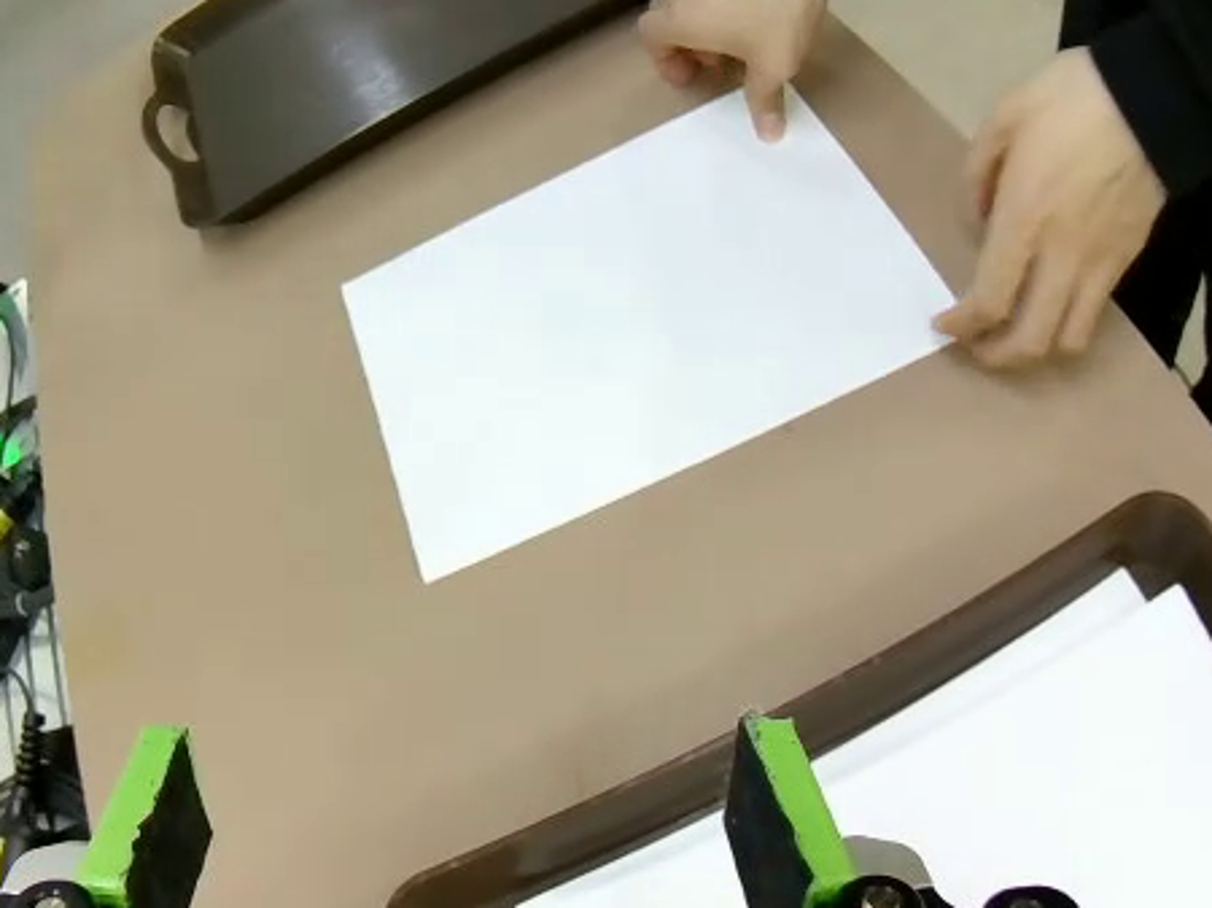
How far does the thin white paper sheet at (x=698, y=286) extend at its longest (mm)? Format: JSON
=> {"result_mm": 297}
